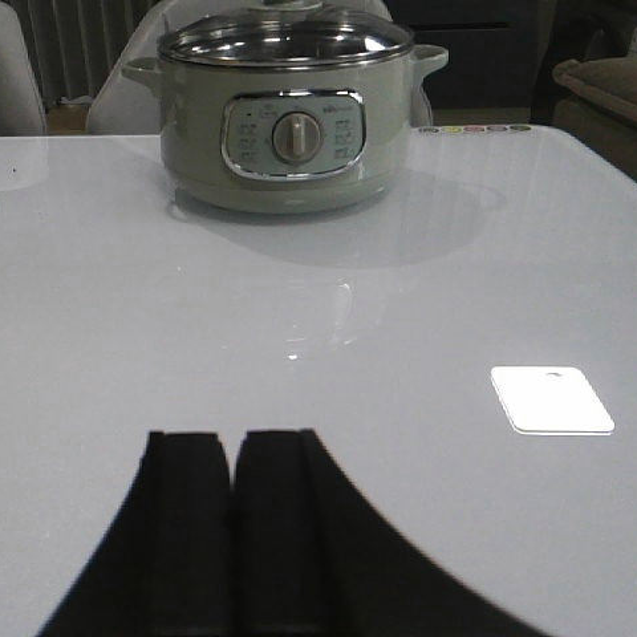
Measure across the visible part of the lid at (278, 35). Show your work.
Actual size: about 23.6 cm
Edges: (166, 35), (412, 35)
Size in pixels = 412 - 166 = 246 px
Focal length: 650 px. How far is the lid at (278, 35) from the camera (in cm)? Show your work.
Distance from the camera = focal length * actual size / size in pixels = 650 * 23.6 / 246 = 62.4 cm
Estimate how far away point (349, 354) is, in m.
0.418
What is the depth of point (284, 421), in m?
0.368
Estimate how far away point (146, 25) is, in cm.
97.4
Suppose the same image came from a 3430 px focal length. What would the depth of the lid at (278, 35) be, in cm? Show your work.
Distance from the camera = focal length * actual size / size in pixels = 3430 * 23.6 / 246 = 329.1 cm
